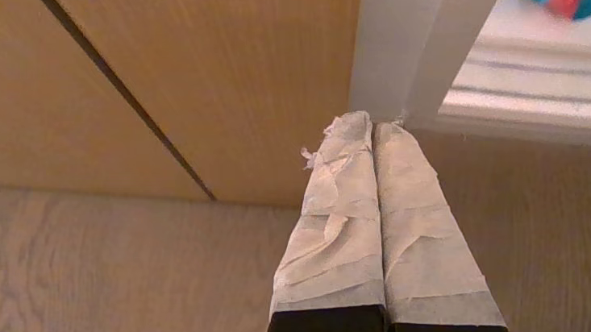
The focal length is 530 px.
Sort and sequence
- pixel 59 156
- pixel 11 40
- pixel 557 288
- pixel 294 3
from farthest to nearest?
pixel 557 288
pixel 59 156
pixel 11 40
pixel 294 3

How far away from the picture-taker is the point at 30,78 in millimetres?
346

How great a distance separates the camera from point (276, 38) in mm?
273

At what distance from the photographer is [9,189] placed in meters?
0.701

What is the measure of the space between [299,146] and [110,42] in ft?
0.612

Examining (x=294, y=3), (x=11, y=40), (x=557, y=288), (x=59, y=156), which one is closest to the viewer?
(x=294, y=3)

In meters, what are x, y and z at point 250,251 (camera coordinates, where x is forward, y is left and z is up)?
(0.669, 0.056, -0.107)

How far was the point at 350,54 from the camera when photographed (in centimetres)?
28.3

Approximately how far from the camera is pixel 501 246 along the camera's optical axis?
0.656 metres

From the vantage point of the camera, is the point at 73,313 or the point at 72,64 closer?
the point at 72,64

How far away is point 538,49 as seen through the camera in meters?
0.656

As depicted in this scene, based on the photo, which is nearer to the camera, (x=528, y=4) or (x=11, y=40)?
(x=11, y=40)

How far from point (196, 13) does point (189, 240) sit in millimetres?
461

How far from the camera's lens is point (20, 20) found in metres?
0.275

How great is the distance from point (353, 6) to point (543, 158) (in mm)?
545

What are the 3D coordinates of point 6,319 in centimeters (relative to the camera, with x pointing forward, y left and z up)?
(65.9, 35.5, -18.9)

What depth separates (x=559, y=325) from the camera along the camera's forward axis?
62.6 cm

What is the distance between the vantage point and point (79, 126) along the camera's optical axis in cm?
43.1

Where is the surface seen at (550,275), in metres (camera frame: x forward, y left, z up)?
(0.644, -0.321, -0.137)

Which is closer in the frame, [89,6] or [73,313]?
[89,6]

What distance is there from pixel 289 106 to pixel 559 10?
456mm

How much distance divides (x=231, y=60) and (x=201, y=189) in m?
0.336

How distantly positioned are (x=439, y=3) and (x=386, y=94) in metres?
0.176
